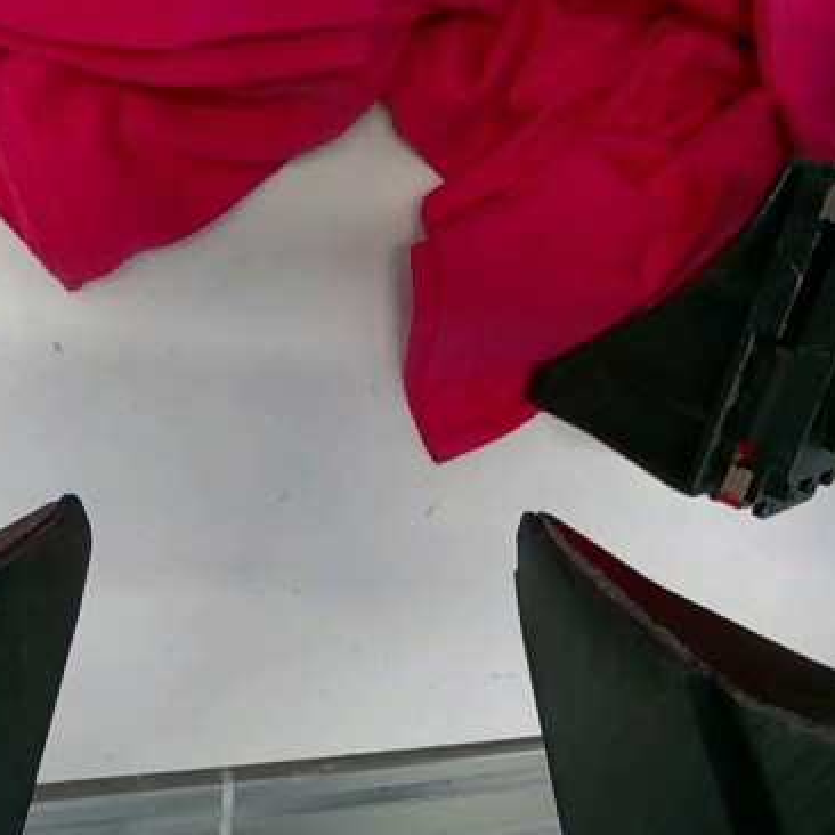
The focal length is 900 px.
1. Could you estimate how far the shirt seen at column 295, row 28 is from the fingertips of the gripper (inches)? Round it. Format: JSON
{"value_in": 5}
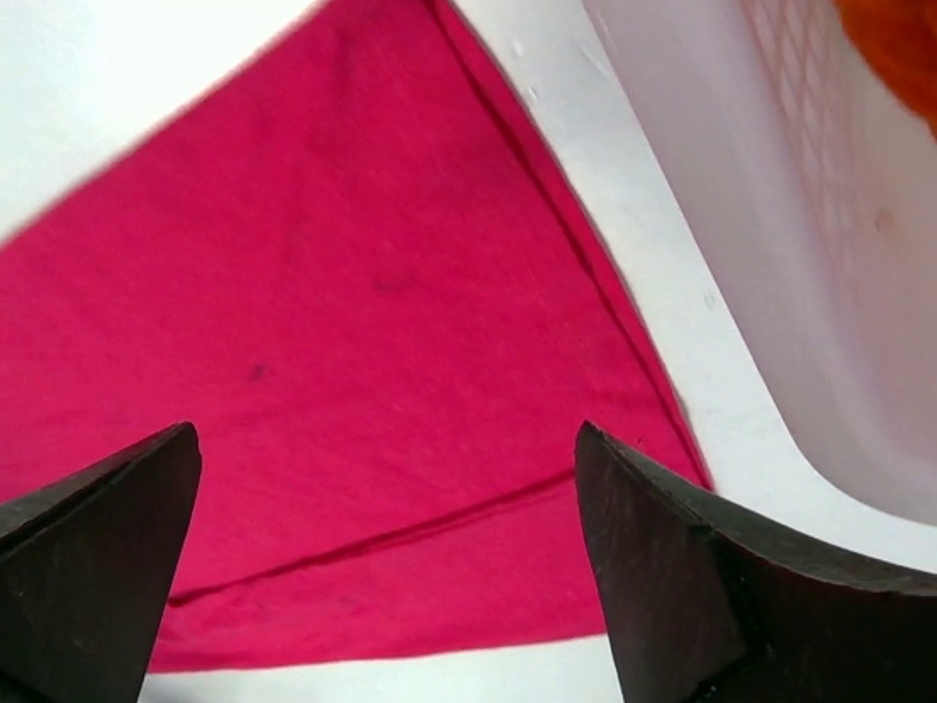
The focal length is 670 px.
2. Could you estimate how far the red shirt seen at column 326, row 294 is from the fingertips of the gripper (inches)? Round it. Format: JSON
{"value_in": 4}
